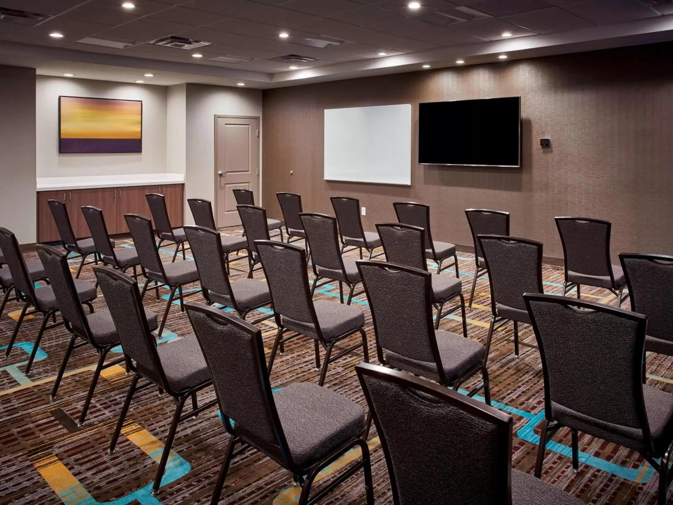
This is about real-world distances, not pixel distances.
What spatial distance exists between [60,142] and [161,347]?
8169 mm

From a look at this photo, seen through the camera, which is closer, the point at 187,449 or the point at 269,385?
the point at 269,385

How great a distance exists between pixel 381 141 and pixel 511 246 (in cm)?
662

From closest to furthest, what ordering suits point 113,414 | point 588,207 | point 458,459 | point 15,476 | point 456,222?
point 458,459, point 15,476, point 113,414, point 588,207, point 456,222

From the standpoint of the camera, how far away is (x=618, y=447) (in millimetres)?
2984

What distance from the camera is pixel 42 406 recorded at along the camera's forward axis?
136 inches

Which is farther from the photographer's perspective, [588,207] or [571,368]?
[588,207]

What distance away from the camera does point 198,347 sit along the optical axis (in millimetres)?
2974

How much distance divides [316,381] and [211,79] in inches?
300

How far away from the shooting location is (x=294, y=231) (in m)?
6.97

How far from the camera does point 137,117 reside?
10.9 meters

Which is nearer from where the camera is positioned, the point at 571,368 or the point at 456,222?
the point at 571,368

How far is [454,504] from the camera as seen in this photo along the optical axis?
155 centimetres

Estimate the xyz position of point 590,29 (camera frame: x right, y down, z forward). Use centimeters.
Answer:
(283, -248, 656)

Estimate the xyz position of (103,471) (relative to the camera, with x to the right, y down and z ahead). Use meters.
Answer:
(-1.09, 1.03, 2.77)

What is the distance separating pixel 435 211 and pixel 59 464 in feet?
23.6

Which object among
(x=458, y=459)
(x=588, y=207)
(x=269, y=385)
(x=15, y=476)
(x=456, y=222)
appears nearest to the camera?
(x=458, y=459)

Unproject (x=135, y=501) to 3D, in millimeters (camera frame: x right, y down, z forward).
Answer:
(-859, 1066, 2526)

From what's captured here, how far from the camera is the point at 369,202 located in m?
10.2

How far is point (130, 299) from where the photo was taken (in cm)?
254

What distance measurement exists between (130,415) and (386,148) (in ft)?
23.9

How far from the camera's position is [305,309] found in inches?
133

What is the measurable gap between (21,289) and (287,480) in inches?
103
